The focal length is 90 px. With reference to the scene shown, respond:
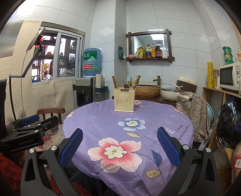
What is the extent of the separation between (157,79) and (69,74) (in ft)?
4.196

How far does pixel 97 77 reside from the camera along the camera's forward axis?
3.487 ft

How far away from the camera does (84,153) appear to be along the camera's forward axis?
23.4 centimetres

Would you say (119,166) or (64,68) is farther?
(64,68)

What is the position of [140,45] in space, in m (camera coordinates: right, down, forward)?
(0.340, -0.928, 1.311)

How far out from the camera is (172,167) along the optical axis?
0.190 metres

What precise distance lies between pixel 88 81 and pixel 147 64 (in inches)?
36.60

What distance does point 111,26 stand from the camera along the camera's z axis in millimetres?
1043

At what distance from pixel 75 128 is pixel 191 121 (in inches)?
40.81

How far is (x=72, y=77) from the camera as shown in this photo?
46.84 inches

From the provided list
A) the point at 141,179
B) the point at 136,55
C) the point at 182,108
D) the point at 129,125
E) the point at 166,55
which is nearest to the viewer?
the point at 141,179

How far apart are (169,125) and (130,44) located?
1467 millimetres

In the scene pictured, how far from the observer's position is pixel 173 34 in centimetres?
99.0

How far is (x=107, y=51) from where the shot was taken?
3.832 ft

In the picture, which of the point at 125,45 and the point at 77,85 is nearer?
the point at 77,85

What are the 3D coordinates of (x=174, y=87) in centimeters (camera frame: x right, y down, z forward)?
(77.2, -19.5, 113.9)

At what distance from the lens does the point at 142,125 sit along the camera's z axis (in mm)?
416

